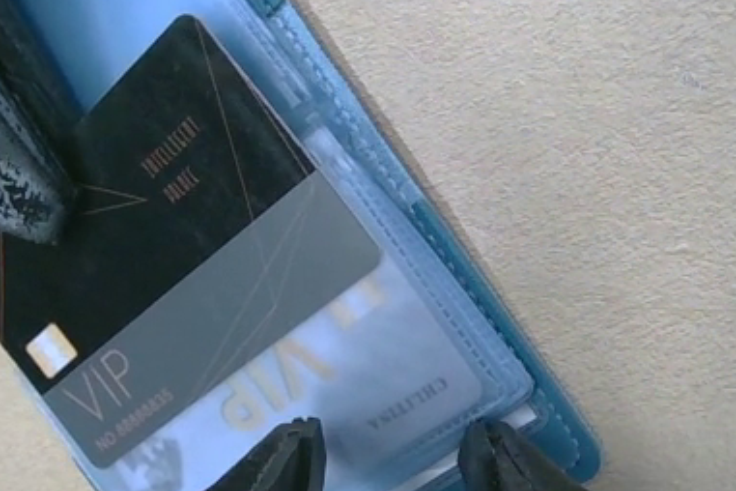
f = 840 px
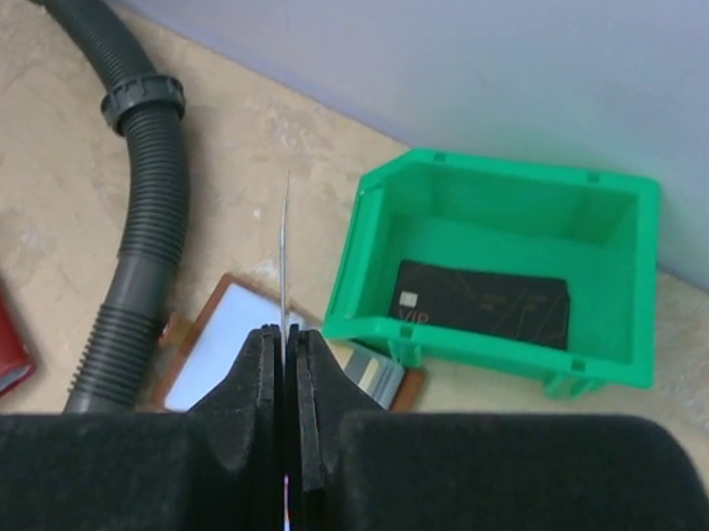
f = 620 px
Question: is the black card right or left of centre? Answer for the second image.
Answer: Right

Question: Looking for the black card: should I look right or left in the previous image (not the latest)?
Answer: Left

